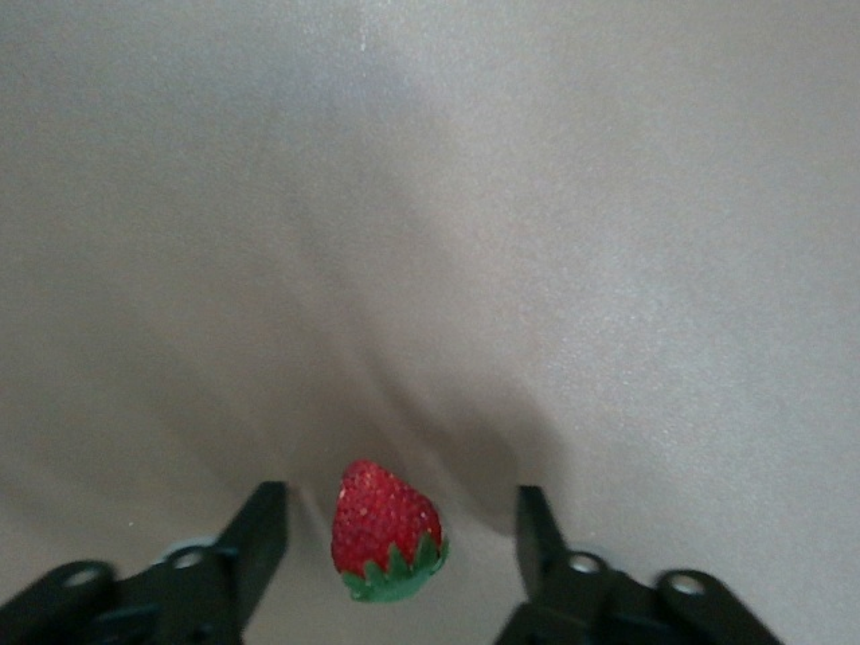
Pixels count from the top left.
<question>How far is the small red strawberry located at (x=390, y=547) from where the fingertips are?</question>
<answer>Looks like 1.4 in.</answer>
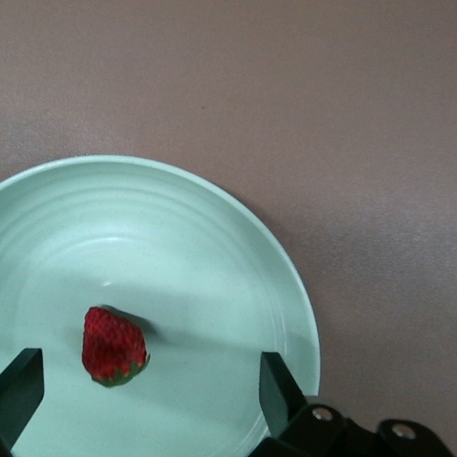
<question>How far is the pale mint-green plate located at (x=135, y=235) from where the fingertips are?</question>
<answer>Looks like 2.6 in.</answer>
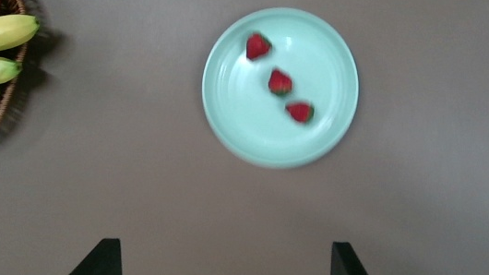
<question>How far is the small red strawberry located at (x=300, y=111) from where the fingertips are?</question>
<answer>Looks like 12.1 in.</answer>
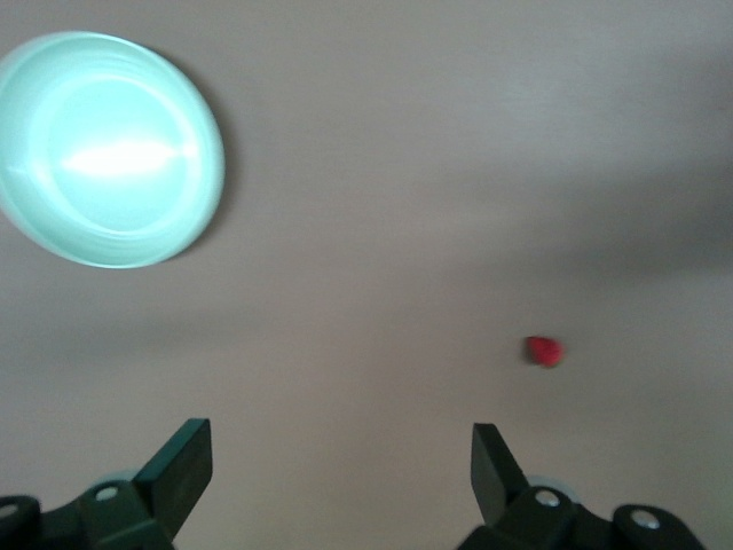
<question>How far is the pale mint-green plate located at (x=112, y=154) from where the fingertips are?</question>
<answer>Looks like 14.8 in.</answer>
